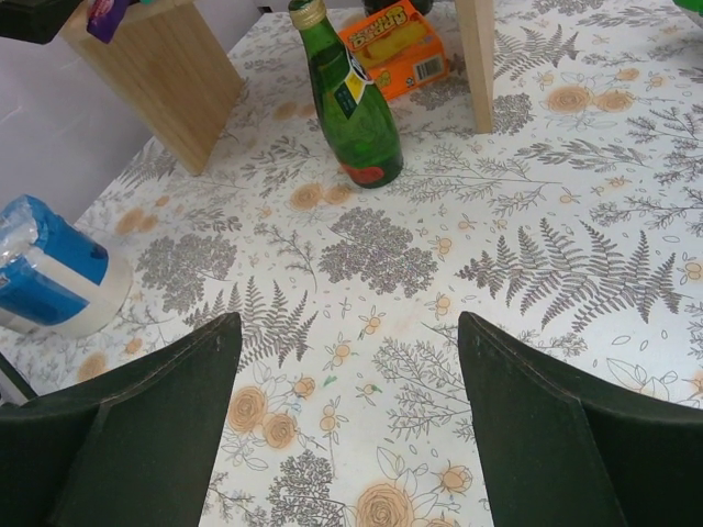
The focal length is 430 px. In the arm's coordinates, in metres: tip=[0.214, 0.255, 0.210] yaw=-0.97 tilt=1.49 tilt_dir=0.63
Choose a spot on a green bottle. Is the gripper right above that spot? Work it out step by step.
Green bottle: pixel (357, 125)
Where the gripper would land: (453, 447)
Gap right in the image ≈ -0.035 m
Gap up in the image ≈ 0.258 m
Image right, in the arm's axes = (cos(yaw), sin(yaw)) = (cos(-0.97), sin(-0.97)) = (0.565, -0.825)
Image up, in the arm's axes = (-sin(yaw), cos(yaw)) = (0.825, 0.565)
Move = gap right × image right + gap up × image up = -0.035 × (0.565, -0.825) + 0.258 × (0.825, 0.565) = (0.193, 0.175) m
Goal = tip + move = (0.214, 0.255) + (0.193, 0.175) = (0.407, 0.430) m
Length of the move = √(0.193² + 0.175²) = 0.261 m
Lined up (within 0.02 m)? 0.261 ≥ 0.02, so no
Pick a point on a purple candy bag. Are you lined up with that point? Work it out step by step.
Purple candy bag: pixel (105, 26)
Where the gripper would land: (453, 447)
Gap right in the image ≈ -0.220 m
Gap up in the image ≈ 0.319 m
Image right, in the arm's axes = (cos(yaw), sin(yaw)) = (cos(-0.97), sin(-0.97)) = (0.565, -0.825)
Image up, in the arm's axes = (-sin(yaw), cos(yaw)) = (0.825, 0.565)
Move = gap right × image right + gap up × image up = -0.220 × (0.565, -0.825) + 0.319 × (0.825, 0.565) = (0.139, 0.362) m
Goal = tip + move = (0.214, 0.255) + (0.139, 0.362) = (0.353, 0.617) m
Length of the move = √(0.139² + 0.362²) = 0.388 m
Lined up (within 0.02 m)? 0.388 ≥ 0.02, so no
